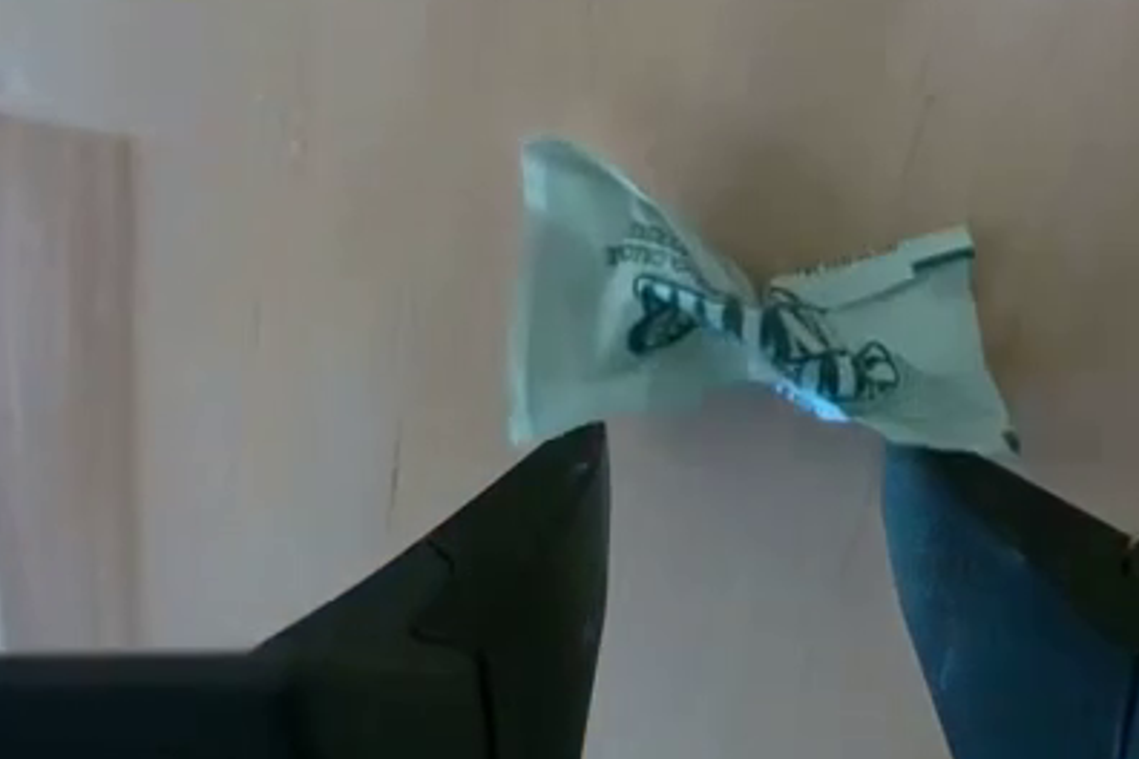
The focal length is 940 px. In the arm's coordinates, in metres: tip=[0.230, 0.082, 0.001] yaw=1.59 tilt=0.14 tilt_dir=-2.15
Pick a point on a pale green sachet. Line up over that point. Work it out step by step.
Pale green sachet: pixel (651, 329)
Spot straight below the gripper: (750, 452)
Offset right in the image ≈ -0.012 m
Offset up in the image ≈ 0.017 m
Image right, in the arm's axes = (cos(yaw), sin(yaw)) = (cos(1.59), sin(1.59)) = (-0.019, 1.000)
Image up, in the arm's axes = (-sin(yaw), cos(yaw)) = (-1.000, -0.019)
Move = offset right × image right + offset up × image up = -0.012 × (-0.019, 1.000) + 0.017 × (-1.000, -0.019) = (-0.017, -0.012) m
Goal = tip + move = (0.230, 0.082) + (-0.017, -0.012) = (0.213, 0.070) m
Distance to move = √((-0.017)² + (-0.012)²) = 0.021 m
Already lined up (within 0.02 m)? 0.021 ≥ 0.02, so no
